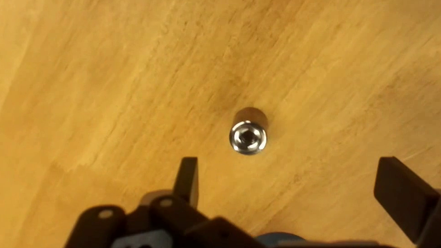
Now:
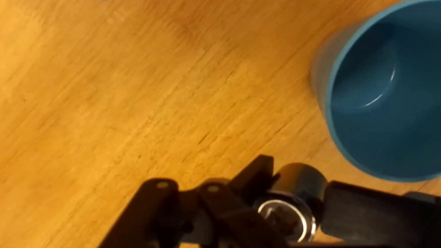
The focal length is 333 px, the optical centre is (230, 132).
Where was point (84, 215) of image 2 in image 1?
[140, 94]
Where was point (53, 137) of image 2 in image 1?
[102, 13]
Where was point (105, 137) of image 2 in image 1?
[150, 5]
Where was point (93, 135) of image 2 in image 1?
[139, 6]
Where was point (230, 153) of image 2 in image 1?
[277, 4]
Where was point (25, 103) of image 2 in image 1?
out of view
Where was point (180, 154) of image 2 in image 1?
[226, 14]
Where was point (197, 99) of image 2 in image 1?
out of view
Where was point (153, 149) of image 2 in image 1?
[198, 13]
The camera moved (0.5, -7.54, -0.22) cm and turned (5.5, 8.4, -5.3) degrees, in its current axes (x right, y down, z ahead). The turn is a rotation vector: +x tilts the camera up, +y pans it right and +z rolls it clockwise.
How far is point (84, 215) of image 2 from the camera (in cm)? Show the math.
Match in image 1: (140, 94)
Lens distortion: small
Without the rotation = (140, 94) rotated by (-5.5, -8.4, 5.3) degrees = (89, 114)
Parallax in y = 114 - 215 = -101 px
Pixels from centre = 114 - 132 = -18 px
Depth = (focal length * move down - pixels from centre * move ahead) / parallax = (333 * (-7.54) - (-18) * (-0.22)) / (-101) = (-2510.82 - 3.96) / (-101) = -2514.78 / (-101) = 24.9 cm
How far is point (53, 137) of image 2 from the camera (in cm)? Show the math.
Match in image 1: (102, 13)
Lens distortion: small
Without the rotation = (102, 13) rotated by (-5.5, -8.4, 5.3) degrees = (58, 27)
Parallax in y = 27 - 137 = -110 px
Pixels from centre = 27 - 132 = -105 px
Depth = (focal length * move down - pixels from centre * move ahead) / parallax = (333 * (-7.54) - (-105) * (-0.22)) / (-110) = (-2510.82 - 23.1) / (-110) = -2533.92 / (-110) = 23.0 cm
